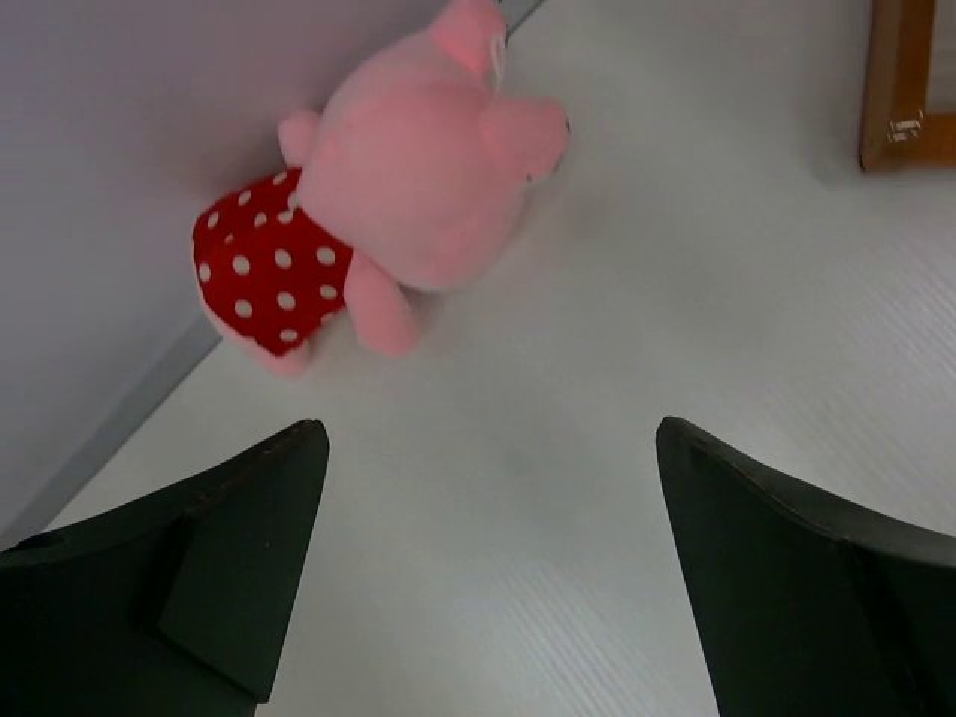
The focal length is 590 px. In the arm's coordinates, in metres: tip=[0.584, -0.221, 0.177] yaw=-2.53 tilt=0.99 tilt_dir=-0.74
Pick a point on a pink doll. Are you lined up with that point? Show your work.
Pink doll: at (399, 193)
Where the gripper would land if it went straight down: (584, 421)
Offset right in the image ≈ -0.056 m
Offset up in the image ≈ 0.089 m
Image right, in the arm's axes = (cos(yaw), sin(yaw)) = (cos(-2.53), sin(-2.53)) = (-0.819, -0.574)
Image up, in the arm's axes = (-sin(yaw), cos(yaw)) = (0.574, -0.819)
Move = offset right × image right + offset up × image up = -0.056 × (-0.819, -0.574) + 0.089 × (0.574, -0.819) = (0.097, -0.041) m
Goal = tip + move = (0.584, -0.221) + (0.097, -0.041) = (0.681, -0.262) m
Length of the move = √(0.097² + (-0.041)²) = 0.105 m
Lined up (within 0.02 m)? 0.105 ≥ 0.02, so no
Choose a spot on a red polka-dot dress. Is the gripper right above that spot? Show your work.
Red polka-dot dress: at (271, 269)
Where the gripper would land if it went straight down: (584, 421)
Offset right in the image ≈ -0.123 m
Offset up in the image ≈ 0.067 m
Image right, in the arm's axes = (cos(yaw), sin(yaw)) = (cos(-2.53), sin(-2.53)) = (-0.819, -0.574)
Image up, in the arm's axes = (-sin(yaw), cos(yaw)) = (0.574, -0.819)
Move = offset right × image right + offset up × image up = -0.123 × (-0.819, -0.574) + 0.067 × (0.574, -0.819) = (0.139, 0.016) m
Goal = tip + move = (0.584, -0.221) + (0.139, 0.016) = (0.723, -0.205) m
Length of the move = √(0.139² + 0.016²) = 0.140 m
Lined up (within 0.02 m)? 0.140 ≥ 0.02, so no
